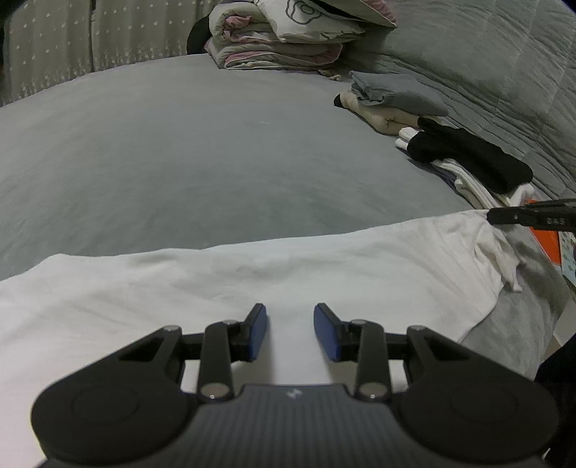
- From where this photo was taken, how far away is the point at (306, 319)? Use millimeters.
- 168 millimeters.
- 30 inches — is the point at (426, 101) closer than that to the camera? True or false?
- True.
